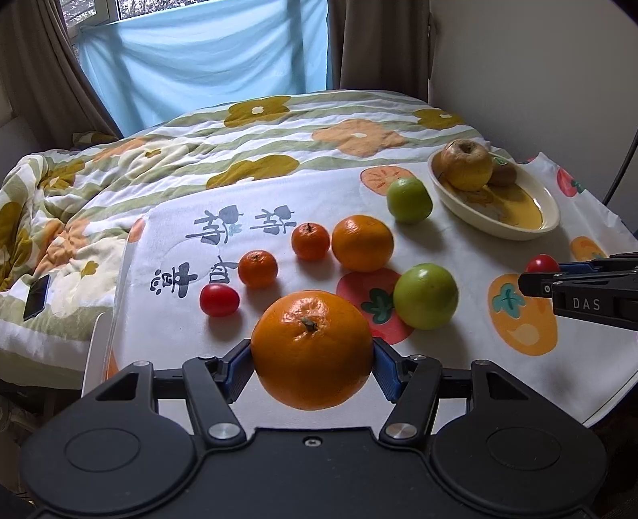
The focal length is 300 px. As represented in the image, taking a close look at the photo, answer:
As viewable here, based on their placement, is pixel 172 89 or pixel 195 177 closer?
pixel 195 177

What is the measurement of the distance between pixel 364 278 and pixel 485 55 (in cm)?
125.1

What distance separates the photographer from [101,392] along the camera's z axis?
0.218 feet

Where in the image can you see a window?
[101, 10]

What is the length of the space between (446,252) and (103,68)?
1.759 m

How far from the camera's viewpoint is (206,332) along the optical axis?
9.65 inches

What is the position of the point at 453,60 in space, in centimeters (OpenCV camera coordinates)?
(63.9, -95.3, 109.2)

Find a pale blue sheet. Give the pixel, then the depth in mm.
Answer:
(206, 65), 1232 mm

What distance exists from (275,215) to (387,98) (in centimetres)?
111.2

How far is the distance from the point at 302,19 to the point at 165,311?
1603 millimetres

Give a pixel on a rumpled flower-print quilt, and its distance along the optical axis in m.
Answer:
[246,158], 0.824 m

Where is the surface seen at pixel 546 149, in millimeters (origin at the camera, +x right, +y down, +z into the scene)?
(814, -408, 788)

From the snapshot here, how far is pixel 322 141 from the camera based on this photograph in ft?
2.892

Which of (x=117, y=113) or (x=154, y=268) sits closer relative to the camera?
(x=154, y=268)

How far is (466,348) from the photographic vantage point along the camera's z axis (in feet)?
0.741

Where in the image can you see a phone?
(37, 297)

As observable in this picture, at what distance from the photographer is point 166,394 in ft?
0.282

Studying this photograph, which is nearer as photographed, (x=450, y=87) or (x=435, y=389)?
(x=435, y=389)

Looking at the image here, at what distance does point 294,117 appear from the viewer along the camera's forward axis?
1.033m

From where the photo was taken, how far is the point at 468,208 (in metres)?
0.298

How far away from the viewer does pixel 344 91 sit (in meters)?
1.186
